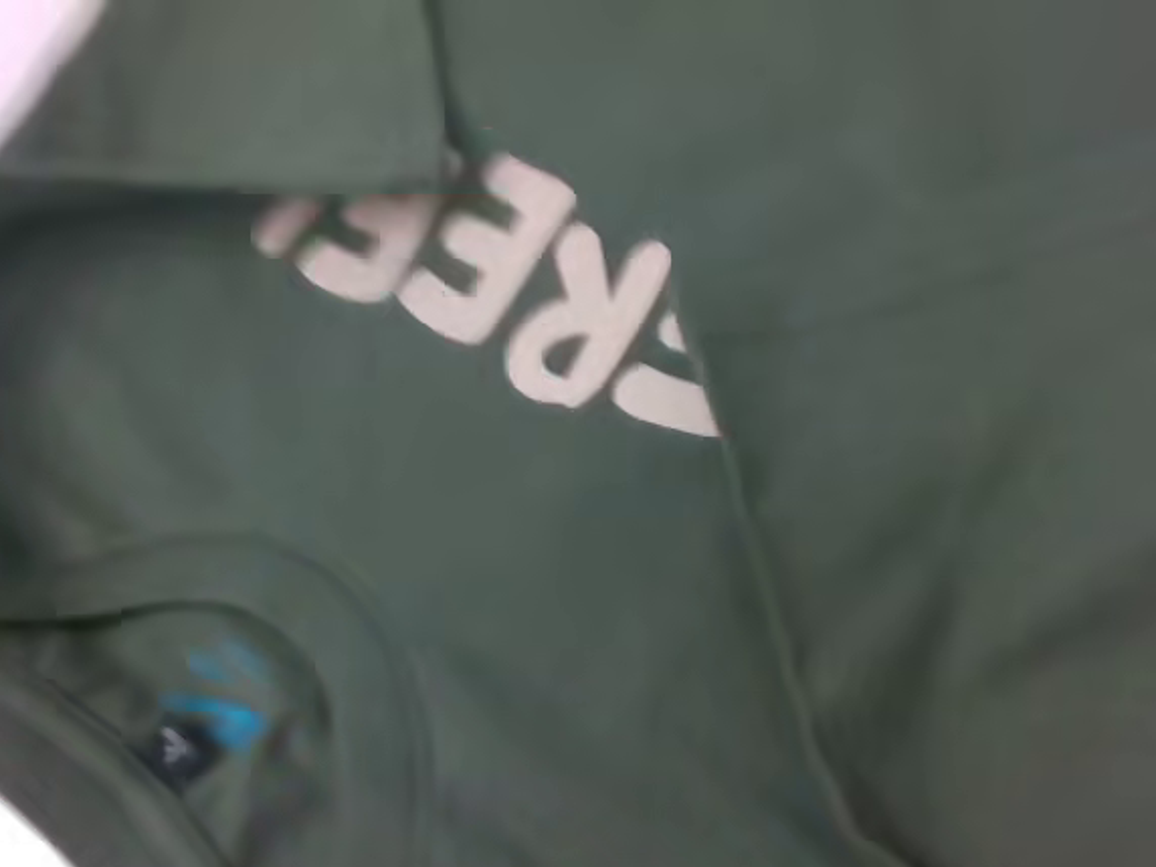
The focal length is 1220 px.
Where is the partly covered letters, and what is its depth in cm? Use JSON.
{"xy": [510, 294], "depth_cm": 33.1}
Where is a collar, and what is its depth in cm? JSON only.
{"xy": [376, 669], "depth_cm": 30.2}
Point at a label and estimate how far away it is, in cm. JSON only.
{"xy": [197, 734], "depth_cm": 31.5}
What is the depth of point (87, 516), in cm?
35.9
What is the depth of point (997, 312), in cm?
27.2
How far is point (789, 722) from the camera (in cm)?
25.6
